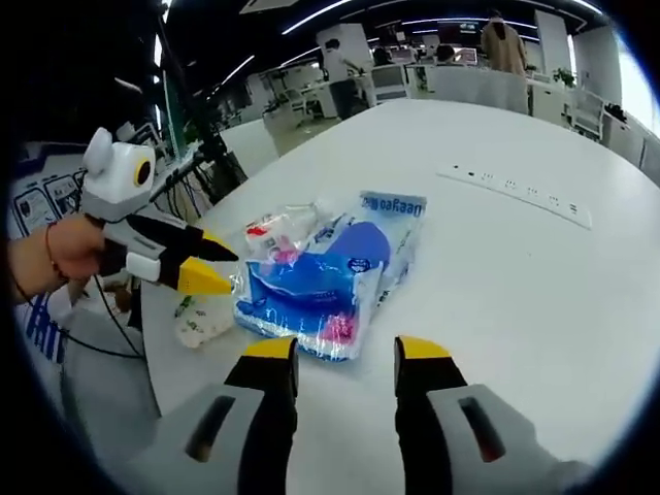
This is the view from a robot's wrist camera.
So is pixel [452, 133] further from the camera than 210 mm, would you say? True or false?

True.

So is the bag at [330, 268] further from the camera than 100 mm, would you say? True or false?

True.

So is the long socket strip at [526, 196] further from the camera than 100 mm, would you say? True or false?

True.

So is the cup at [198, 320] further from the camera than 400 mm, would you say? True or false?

False.

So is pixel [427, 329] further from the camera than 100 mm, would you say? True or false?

True.

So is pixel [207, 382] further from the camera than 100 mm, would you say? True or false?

True.

